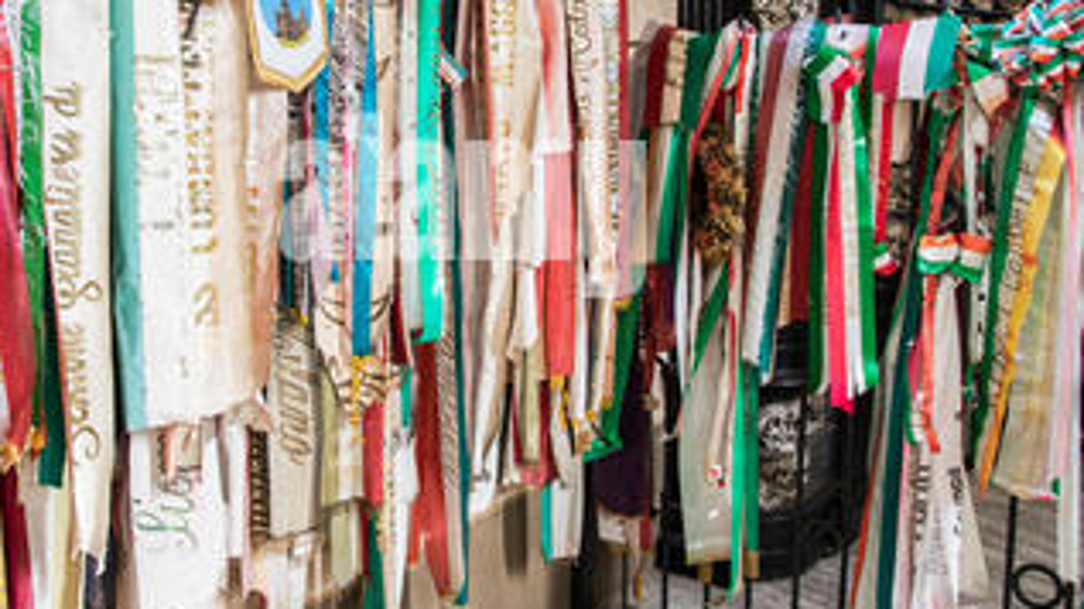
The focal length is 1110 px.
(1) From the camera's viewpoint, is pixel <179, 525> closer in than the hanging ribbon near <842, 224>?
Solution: Yes
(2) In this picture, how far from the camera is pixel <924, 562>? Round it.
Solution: Approximately 1.9 meters.
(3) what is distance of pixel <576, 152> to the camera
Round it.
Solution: It's roughly 1.9 meters from the lens.
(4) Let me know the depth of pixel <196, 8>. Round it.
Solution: Somewhere near 1.3 meters.
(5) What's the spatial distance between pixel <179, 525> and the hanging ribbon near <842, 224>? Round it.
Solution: I get 1.2 meters.
